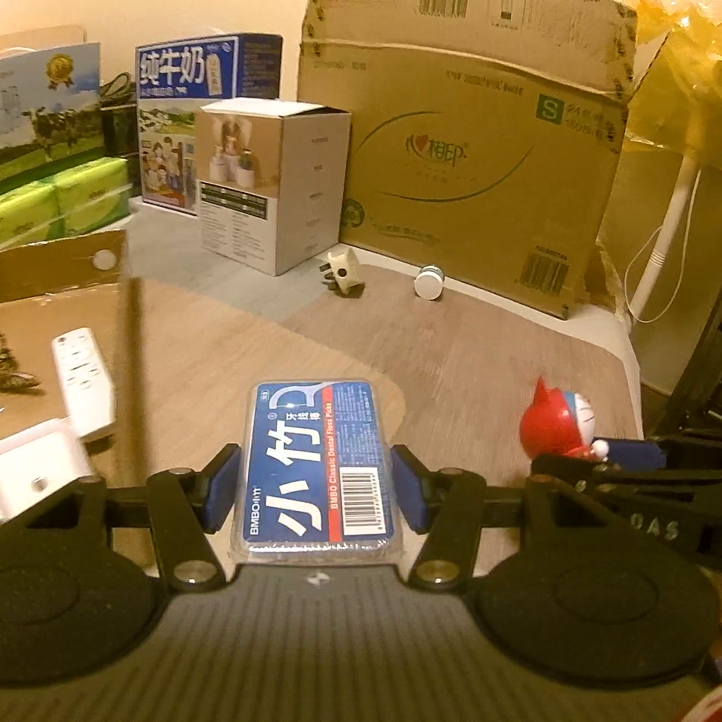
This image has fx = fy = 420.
Teleop here, how wide is the blue label @ column 317, row 475 so I can set the jaws?
Somewhere near 5 centimetres.
Which one is farther, camera-wise: the blue label @ column 317, row 475 or the large carton @ column 481, row 169?
The large carton is the more distant one.
